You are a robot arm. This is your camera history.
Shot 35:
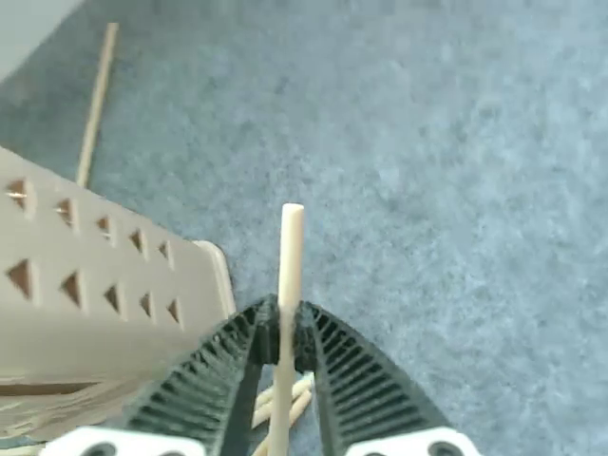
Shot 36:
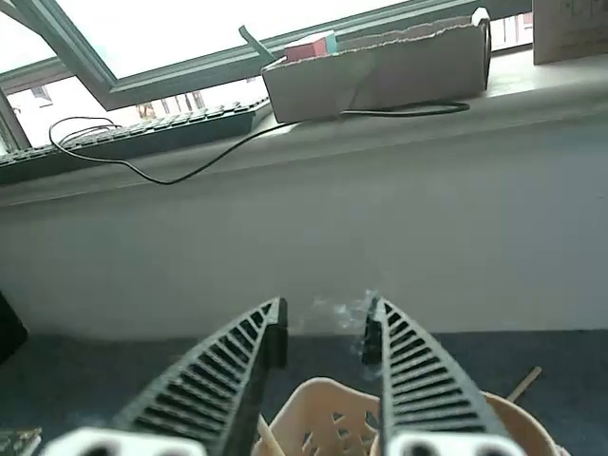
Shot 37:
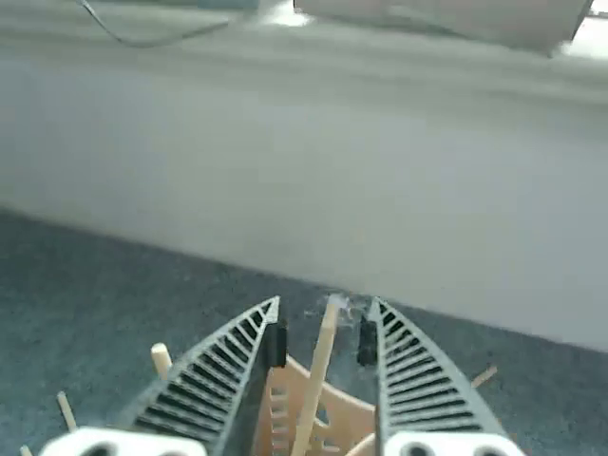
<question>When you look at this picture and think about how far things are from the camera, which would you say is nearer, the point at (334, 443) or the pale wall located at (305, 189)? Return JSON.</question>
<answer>{"result": "point at (334, 443)"}</answer>
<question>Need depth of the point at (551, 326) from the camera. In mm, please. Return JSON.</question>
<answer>{"result_mm": 411}</answer>
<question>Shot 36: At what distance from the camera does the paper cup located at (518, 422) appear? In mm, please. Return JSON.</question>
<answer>{"result_mm": 192}</answer>
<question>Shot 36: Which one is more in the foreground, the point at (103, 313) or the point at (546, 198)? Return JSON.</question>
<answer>{"result": "point at (546, 198)"}</answer>
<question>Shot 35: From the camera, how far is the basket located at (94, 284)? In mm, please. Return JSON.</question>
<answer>{"result_mm": 140}</answer>
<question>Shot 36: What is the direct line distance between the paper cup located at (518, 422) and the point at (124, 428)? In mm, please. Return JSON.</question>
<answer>{"result_mm": 177}</answer>
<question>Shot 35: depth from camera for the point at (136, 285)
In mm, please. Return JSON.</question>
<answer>{"result_mm": 159}</answer>
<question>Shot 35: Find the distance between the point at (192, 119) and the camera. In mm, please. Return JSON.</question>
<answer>{"result_mm": 267}</answer>
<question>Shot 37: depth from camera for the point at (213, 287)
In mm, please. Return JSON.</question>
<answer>{"result_mm": 462}</answer>
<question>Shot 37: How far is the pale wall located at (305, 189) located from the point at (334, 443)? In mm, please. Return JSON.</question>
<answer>{"result_mm": 244}</answer>
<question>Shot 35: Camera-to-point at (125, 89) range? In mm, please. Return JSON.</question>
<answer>{"result_mm": 300}</answer>
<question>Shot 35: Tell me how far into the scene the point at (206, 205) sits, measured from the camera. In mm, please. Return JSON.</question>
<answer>{"result_mm": 243}</answer>
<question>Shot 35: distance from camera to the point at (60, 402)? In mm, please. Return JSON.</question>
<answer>{"result_mm": 169}</answer>
